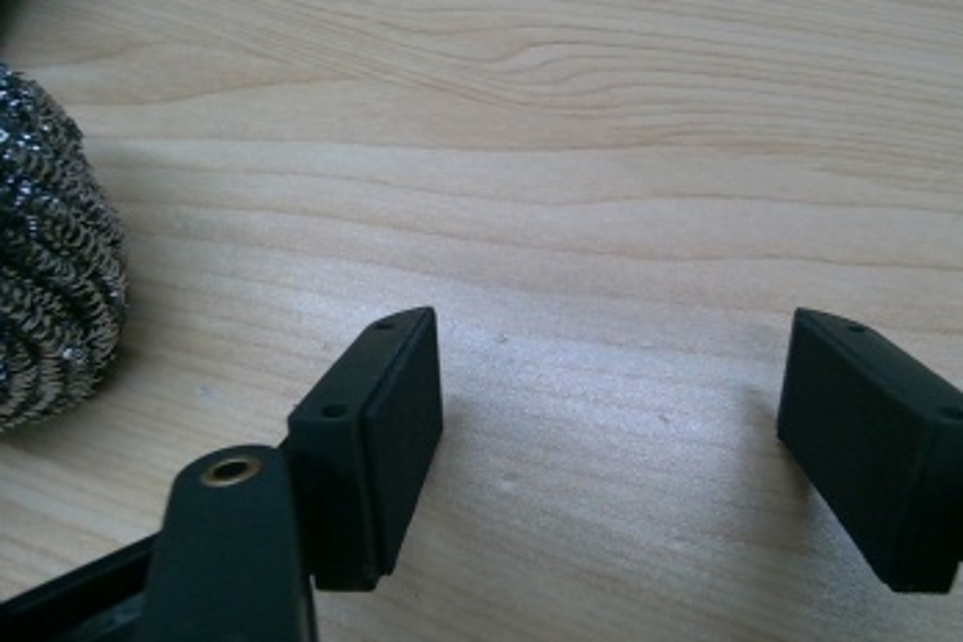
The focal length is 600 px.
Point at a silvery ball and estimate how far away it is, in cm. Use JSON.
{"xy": [40, 250], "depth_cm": 9.2}
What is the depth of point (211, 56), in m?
0.155
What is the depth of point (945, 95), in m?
0.150
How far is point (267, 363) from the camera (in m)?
0.113
